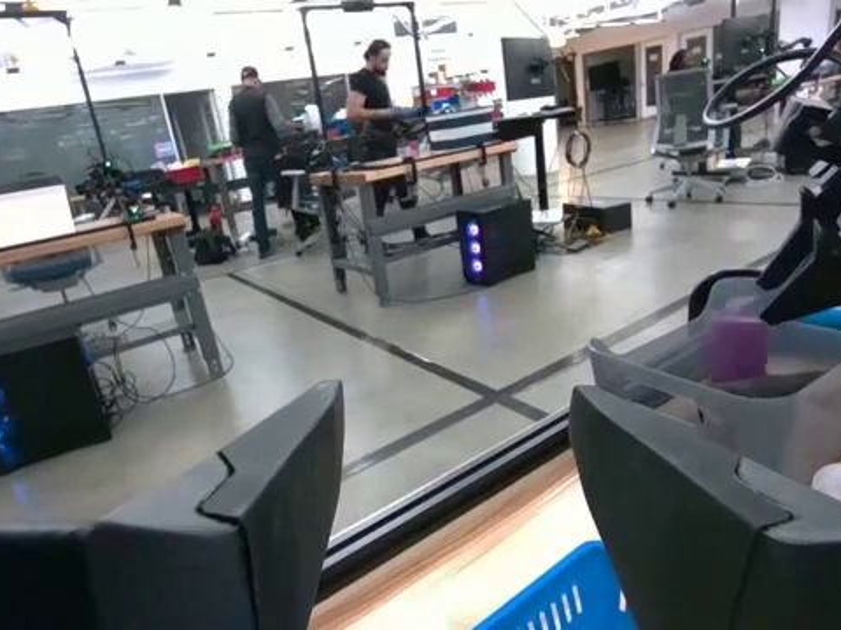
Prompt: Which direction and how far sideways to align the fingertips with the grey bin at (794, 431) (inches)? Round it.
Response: 8 in to the right.

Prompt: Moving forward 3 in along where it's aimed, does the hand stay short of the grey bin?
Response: Yes.

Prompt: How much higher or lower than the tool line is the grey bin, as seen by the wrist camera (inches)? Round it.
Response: 4 in down.

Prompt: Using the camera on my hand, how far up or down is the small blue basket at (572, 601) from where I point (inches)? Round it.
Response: 6 in down.

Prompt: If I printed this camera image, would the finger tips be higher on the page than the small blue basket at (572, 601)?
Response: Yes.

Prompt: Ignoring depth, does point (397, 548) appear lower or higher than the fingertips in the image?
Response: Lower.

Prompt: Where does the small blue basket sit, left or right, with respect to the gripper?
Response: Right.

